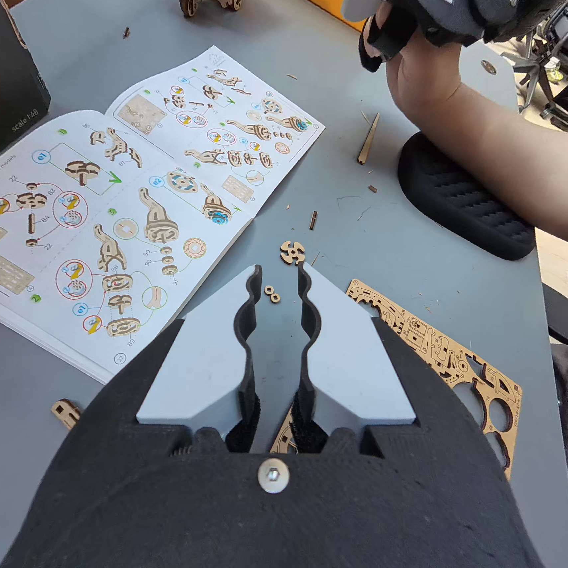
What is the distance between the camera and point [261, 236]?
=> Seen from the camera, point [261, 236] lies at a depth of 220 millimeters.
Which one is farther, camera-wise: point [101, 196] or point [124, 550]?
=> Of point [101, 196] and point [124, 550], the camera is farther from point [101, 196].
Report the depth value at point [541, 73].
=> Point [541, 73] lies at roughly 2213 millimeters from the camera.
